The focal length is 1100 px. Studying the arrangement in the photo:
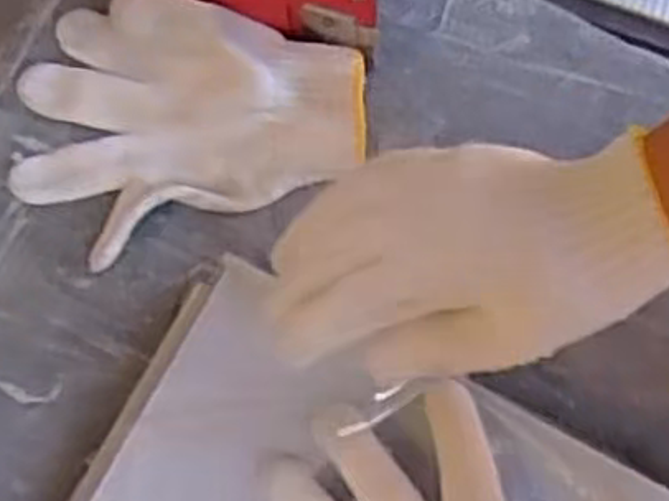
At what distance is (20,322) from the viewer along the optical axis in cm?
55.5

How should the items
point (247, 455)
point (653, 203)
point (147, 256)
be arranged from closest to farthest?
point (653, 203), point (247, 455), point (147, 256)

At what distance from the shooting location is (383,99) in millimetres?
575

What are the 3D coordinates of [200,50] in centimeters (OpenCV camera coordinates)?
(-6.8, -10.1, 55.7)

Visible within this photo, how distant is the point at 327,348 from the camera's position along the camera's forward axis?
42.9cm

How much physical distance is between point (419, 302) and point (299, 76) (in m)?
0.18

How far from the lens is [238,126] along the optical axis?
0.56m

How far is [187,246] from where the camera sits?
0.56 metres

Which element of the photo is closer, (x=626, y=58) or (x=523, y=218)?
(x=523, y=218)

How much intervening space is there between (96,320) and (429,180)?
20.4 cm

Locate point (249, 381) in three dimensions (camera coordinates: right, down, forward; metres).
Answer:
(-0.038, 0.059, 0.500)

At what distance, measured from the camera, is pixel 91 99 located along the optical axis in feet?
1.87

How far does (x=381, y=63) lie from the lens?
58.3cm

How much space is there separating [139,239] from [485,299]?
0.21 meters

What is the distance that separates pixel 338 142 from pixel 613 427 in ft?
0.65

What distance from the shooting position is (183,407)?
497 millimetres

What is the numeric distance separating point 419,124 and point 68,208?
18.6 centimetres

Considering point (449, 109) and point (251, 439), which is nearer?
point (251, 439)

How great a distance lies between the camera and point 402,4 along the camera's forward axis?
23.32 inches

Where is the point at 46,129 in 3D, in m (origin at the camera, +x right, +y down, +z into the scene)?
(-0.150, -0.063, 0.577)

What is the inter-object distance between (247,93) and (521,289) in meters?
0.20

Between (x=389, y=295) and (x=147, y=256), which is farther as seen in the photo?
(x=147, y=256)

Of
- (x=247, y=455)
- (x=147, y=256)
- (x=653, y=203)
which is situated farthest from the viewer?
(x=147, y=256)
